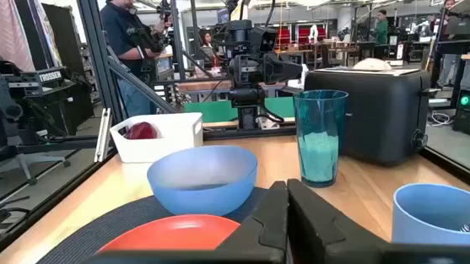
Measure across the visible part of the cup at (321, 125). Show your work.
Physical span ≈ 17.0 cm
Edges: (321, 90), (321, 186)
Apparent span = 186 − 90 = 96 px
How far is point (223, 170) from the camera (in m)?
0.50
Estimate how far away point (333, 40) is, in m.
4.88
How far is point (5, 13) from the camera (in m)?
2.58
